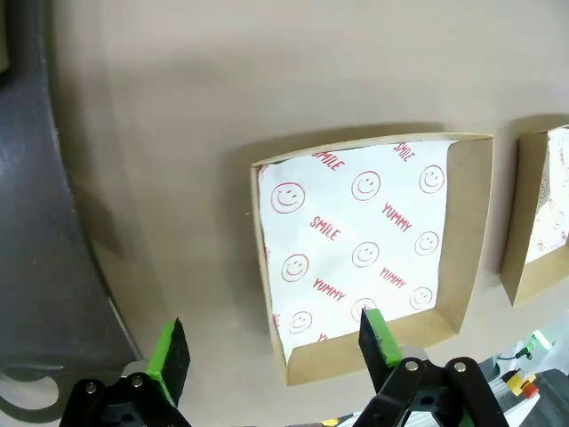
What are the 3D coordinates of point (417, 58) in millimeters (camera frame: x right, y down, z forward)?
(80, -93, 158)

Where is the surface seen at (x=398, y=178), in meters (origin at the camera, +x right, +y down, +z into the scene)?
(0.069, -0.024, 0.177)

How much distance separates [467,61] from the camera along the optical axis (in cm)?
16.3

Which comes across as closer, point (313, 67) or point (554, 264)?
point (313, 67)

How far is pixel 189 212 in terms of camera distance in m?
0.17

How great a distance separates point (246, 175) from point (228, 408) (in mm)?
194

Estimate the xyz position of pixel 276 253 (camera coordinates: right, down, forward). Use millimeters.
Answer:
(-2, 18, 172)

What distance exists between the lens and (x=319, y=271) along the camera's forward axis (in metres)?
0.19

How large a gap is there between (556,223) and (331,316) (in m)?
0.24

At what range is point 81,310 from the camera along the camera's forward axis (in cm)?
17.3

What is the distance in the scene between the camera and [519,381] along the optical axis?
58.3cm

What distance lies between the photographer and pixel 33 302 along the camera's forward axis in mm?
165

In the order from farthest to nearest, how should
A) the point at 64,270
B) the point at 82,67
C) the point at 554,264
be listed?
the point at 554,264 > the point at 64,270 > the point at 82,67

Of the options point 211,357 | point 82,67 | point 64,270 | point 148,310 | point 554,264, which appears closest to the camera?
point 82,67

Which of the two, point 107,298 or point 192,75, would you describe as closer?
point 192,75

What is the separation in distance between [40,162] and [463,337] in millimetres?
357

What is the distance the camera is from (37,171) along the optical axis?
5.39 inches

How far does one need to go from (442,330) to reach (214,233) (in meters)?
0.17

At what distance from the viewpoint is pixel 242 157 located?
163 millimetres

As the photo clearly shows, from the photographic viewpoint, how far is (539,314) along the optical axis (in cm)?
28.9

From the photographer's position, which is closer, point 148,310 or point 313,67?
point 313,67

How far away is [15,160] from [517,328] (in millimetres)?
474

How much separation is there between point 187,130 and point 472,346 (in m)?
0.32
